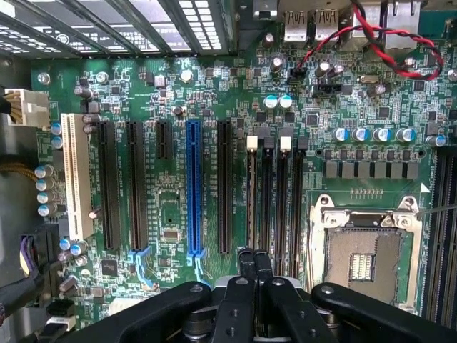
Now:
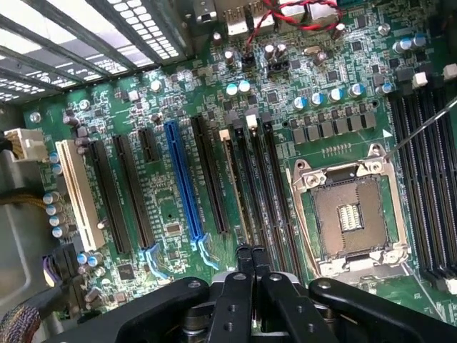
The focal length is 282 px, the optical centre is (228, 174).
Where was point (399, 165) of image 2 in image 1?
[428, 225]
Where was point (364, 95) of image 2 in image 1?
[413, 142]
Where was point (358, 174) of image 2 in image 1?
[383, 225]
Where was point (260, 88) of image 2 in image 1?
[301, 106]
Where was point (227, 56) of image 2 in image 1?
[276, 63]
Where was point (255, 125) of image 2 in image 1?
[288, 148]
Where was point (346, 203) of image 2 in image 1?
[362, 251]
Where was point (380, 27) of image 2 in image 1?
[450, 71]
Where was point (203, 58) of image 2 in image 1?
[246, 57]
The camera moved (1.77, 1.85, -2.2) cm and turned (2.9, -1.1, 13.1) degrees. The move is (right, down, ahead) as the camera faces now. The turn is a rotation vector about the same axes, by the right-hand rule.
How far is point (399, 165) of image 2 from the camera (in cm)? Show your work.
Match in image 1: (428, 225)
Lens distortion: small
Without the rotation = (428, 225) rotated by (-2.9, 1.1, -13.1) degrees = (446, 192)
Parallax in x = 446 − 399 = 47 px
Pixels from centre = 446 − 228 = 218 px
Depth = (focal length × move right − pixels from centre × move ahead) ÷ parallax = (282 × 1.77 − 218 × (-2.2)) ÷ 47 = (499.14 − (-479.6)) ÷ 47 = 978.74 ÷ 47 = 20.8 cm
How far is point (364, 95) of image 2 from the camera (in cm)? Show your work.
Match in image 1: (413, 142)
Lens distortion: small
Without the rotation = (413, 142) rotated by (-2.9, 1.1, -13.1) degrees = (409, 114)
Parallax in x = 409 − 364 = 45 px
Pixels from centre = 409 − 228 = 181 px
Depth = (focal length × move right − pixels from centre × move ahead) ÷ parallax = (282 × 1.77 − 181 × (-2.2)) ÷ 45 = (499.14 − (-398.2)) ÷ 45 = 897.34 ÷ 45 = 19.9 cm
